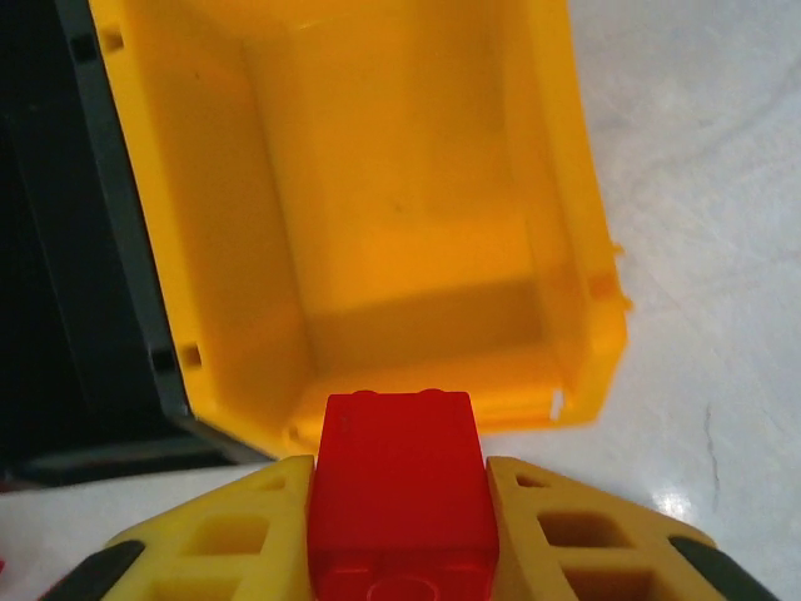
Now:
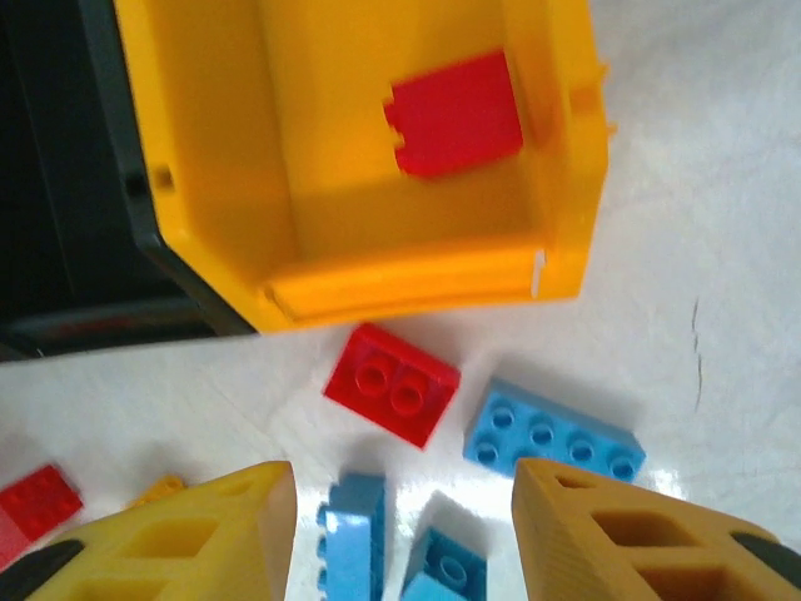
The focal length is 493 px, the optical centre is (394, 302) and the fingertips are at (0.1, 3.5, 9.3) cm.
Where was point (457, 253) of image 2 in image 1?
[478, 390]
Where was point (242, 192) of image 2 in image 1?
[262, 336]
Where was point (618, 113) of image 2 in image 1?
[623, 233]
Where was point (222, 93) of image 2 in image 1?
[239, 244]
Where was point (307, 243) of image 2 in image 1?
[324, 361]
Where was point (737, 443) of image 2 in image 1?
[757, 541]
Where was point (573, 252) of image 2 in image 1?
[592, 396]
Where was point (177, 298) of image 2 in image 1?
[199, 441]
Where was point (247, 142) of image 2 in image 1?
[264, 282]
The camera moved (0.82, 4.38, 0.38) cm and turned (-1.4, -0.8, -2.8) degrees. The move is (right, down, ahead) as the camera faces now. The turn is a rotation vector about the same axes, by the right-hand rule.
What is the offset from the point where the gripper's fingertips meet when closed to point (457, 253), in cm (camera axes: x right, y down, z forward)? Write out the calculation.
Same point in image 1: (478, 390)
Lens distortion: small
Corrected for the turn = (478, 390) rotated by (1.4, 0.8, 2.8) degrees = (481, 382)
Disparity in y = 382 − 253 = 129 px
Pixels from centre = 382 − 302 = 80 px
Depth = (focal length × move down − pixels from centre × move ahead) ÷ disparity = (493 × 4.38 − 80 × 0.38) ÷ 129 = (2159.34 − 30.4) ÷ 129 = 2128.94 ÷ 129 = 16.5 cm
Right of the camera = (x − centre x) × depth ÷ focal length = (457 − 394) × 16.5 ÷ 493 = 2.1 cm
Down from the camera = (y − centre y) × depth ÷ focal length = (253 − 302) × 16.5 ÷ 493 = -1.6 cm
Offset = (right, down, depth) − fingertips = (2.1, -1.6, 16.5) − (0.1, 3.5, 9.3) = (2.0, -5.1, 7.2) cm
Would closing now pinch that exact spot? no
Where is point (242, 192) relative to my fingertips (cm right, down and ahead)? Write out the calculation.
Same point in image 1: (262, 336)
Lens distortion: small
Corrected for the turn = (262, 336) rotated by (1.4, 0.8, 2.8) degrees = (268, 318)
Disparity in y = 318 − 192 = 126 px
Pixels from centre = 318 − 302 = 16 px
Depth = (focal length × move down − pixels from centre × move ahead) ÷ disparity = (493 × 4.38 − 16 × 0.38) ÷ 126 = (2159.34 − 6.08) ÷ 126 = 2153.26 ÷ 126 = 17.1 cm
Right of the camera = (x − centre x) × depth ÷ focal length = (242 − 394) × 17.1 ÷ 493 = -5.3 cm
Down from the camera = (y − centre y) × depth ÷ focal length = (192 − 302) × 17.1 ÷ 493 = -3.8 cm
Offset = (right, down, depth) − fingertips = (-5.3, -3.8, 17.1) − (0.1, 3.5, 9.3) = (-5.4, -7.3, 7.8) cm
Would closing now pinch that exact spot? no
